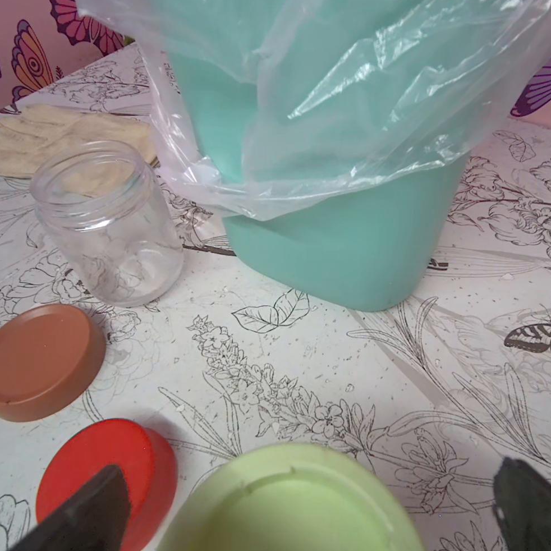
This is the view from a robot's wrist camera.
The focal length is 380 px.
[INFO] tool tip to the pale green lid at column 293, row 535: 2.8 cm
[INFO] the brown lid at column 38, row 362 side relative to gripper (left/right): left
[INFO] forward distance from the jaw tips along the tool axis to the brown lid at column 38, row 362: 15.3 cm
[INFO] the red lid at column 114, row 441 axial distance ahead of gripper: 9.7 cm
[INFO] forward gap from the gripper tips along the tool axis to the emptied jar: 18.0 cm
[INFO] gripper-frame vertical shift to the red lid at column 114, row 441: 9.9 cm down
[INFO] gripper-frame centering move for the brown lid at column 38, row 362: 19.9 cm to the left; 9.0 cm down
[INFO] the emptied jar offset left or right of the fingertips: 14.2 cm to the left
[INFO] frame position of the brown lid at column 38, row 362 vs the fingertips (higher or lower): higher
